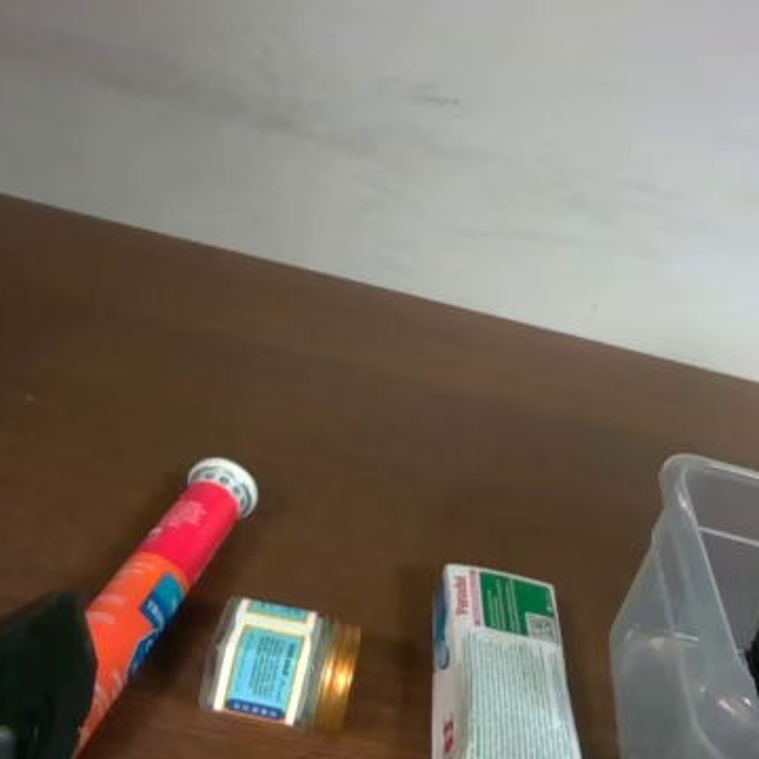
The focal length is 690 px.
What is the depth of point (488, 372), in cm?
53.3
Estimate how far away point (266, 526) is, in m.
0.339
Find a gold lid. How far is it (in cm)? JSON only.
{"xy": [340, 663], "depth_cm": 24.3}
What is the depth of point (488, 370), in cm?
53.7
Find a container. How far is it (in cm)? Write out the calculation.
Pixel: (285, 650)
Opposite edges: (211, 649), (351, 680)
Apparent span = √((351 - 211)² + (680 - 649)²) = 143 px
Real span ≈ 5.0 cm
Distance = focal length · real span / apparent span = 690 · 5.0 / 143 = 24.1 cm
